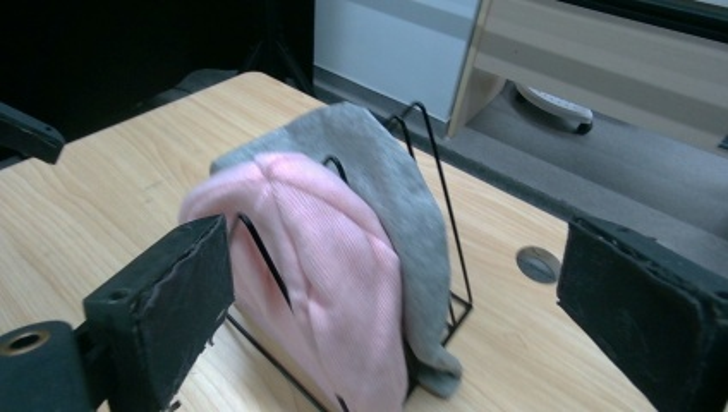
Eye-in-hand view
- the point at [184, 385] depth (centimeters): 29
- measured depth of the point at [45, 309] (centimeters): 32
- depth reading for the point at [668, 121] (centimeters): 109
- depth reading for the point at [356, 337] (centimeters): 19
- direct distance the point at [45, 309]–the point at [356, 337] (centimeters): 30
